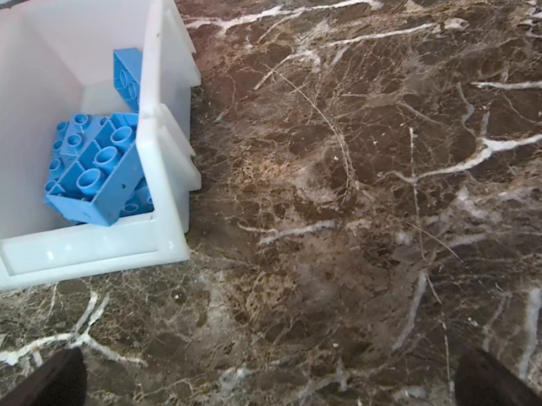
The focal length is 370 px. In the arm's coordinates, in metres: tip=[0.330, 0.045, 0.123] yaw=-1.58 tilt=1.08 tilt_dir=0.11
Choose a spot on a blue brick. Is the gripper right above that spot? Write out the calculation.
Blue brick: at (126, 56)
Going straight down, the gripper lands at: (311, 396)
Gap right in the image ≈ -0.123 m
Gap up in the image ≈ 0.209 m
Image right, in the arm's axes = (cos(yaw), sin(yaw)) = (cos(-1.58), sin(-1.58)) = (-0.009, -1.000)
Image up, in the arm's axes = (-sin(yaw), cos(yaw)) = (1.000, -0.009)
Move = gap right × image right + gap up × image up = -0.123 × (-0.009, -1.000) + 0.209 × (1.000, -0.009) = (0.210, 0.121) m
New position = tip + move = (0.330, 0.045) + (0.210, 0.121) = (0.540, 0.166) m
Length of the move = √(0.210² + 0.121²) = 0.242 m
Lined up (within 0.02 m)? 0.242 ≥ 0.02, so no
